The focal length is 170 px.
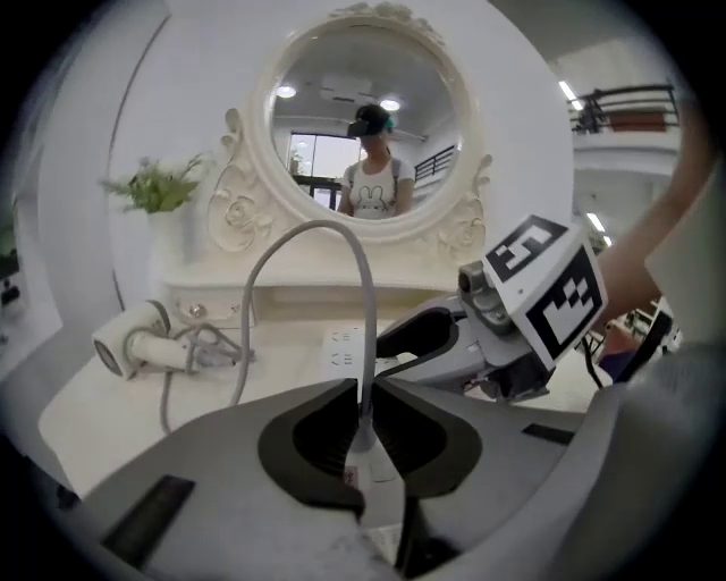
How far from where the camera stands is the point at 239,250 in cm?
30.8

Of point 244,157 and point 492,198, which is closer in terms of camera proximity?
point 244,157

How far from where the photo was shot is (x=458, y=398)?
0.066m

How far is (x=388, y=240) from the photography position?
0.353 meters

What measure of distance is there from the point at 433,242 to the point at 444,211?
2.95 inches

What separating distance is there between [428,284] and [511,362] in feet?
0.762

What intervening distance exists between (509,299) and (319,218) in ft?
1.073

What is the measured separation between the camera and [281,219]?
0.311 m

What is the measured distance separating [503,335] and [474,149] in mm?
477

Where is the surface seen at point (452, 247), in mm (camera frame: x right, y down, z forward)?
(222, -107, 390)

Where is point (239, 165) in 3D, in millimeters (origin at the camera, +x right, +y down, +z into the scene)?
(-241, -247, 247)

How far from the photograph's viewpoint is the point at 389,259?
1.231ft

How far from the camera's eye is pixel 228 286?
0.712ft

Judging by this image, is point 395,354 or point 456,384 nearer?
point 456,384

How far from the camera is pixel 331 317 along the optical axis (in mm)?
332

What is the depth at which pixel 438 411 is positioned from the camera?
58 mm

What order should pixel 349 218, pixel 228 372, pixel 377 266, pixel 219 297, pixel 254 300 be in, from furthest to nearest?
pixel 377 266 → pixel 349 218 → pixel 254 300 → pixel 219 297 → pixel 228 372
